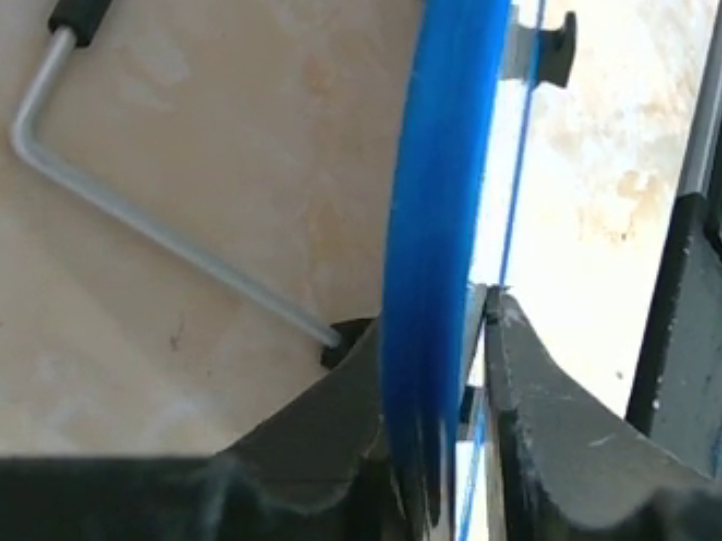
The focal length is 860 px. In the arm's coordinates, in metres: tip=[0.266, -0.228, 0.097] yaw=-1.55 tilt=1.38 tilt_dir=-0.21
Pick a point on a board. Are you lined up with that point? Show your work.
Board: at (461, 155)
Going straight down, the gripper lands at: (173, 379)
Error right in the image ≈ -0.066 m (measured parallel to the ground, though from here the point appears right of the landing spot)
Error up in the image ≈ -0.013 m (measured parallel to the ground, though from here the point appears above the landing spot)
Image right, in the arm's axes = (cos(yaw), sin(yaw)) = (cos(-1.55), sin(-1.55)) = (0.021, -1.000)
Image up, in the arm's axes = (-sin(yaw), cos(yaw)) = (1.000, 0.021)
Move = error right × image right + error up × image up = -0.066 × (0.021, -1.000) + (-0.013) × (1.000, 0.021) = (-0.014, 0.066) m
Goal = tip + move = (0.266, -0.228) + (-0.014, 0.066) = (0.252, -0.162) m
Distance to move = √((-0.014)² + 0.066²) = 0.067 m
Lined up (within 0.02 m)? 0.067 ≥ 0.02, so no
